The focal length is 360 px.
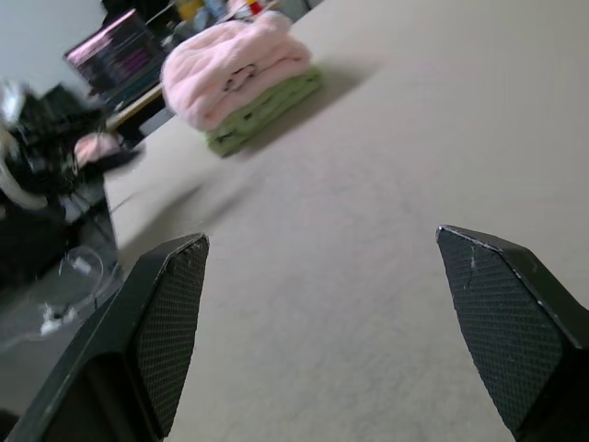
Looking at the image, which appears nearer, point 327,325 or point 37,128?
point 327,325

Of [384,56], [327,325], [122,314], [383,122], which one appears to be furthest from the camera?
[384,56]

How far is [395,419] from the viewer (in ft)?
0.509

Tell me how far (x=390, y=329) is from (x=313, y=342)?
0.044m

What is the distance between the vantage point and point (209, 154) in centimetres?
47.1

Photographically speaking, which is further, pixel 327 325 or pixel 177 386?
pixel 327 325

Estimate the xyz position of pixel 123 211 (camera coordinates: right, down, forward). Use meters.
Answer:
(-0.219, -0.010, 0.477)

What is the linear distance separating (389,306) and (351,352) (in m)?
0.032

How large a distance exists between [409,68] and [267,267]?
10.15 inches

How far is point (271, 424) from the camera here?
18.0cm

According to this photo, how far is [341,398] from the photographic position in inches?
6.79

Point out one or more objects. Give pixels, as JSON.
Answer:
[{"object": "lit screen", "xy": [115, 54]}]

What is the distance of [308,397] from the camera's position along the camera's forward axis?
0.181 meters

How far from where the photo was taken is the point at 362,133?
0.328 m

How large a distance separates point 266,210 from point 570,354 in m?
0.268

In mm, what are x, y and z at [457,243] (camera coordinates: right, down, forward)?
(43, 6, 92)

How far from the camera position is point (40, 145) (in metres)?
0.329

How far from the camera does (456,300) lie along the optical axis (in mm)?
93
